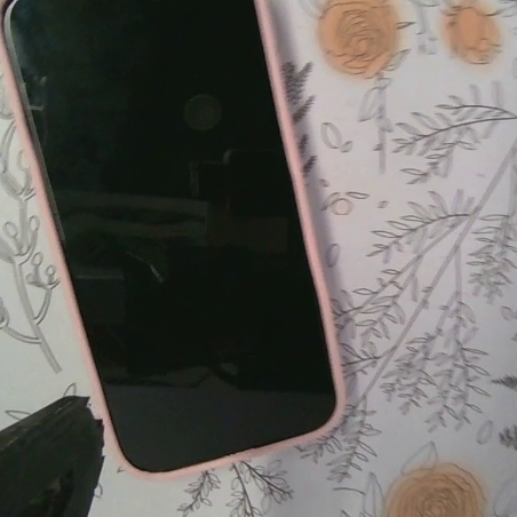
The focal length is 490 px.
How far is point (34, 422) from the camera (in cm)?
7.9
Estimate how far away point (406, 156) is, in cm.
16.6
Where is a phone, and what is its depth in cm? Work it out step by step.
Location: (142, 70)
Opposite edges: (58, 236), (303, 181)
Apparent size = √((303 - 58)² + (236 - 181)²) = 251 px
Actual size ≈ 7.5 cm
Distance = focal length × actual size / apparent size = 490 × 7.5 / 251 = 14.6 cm
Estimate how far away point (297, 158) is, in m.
0.154
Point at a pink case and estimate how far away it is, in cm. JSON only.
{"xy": [263, 16], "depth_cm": 14.5}
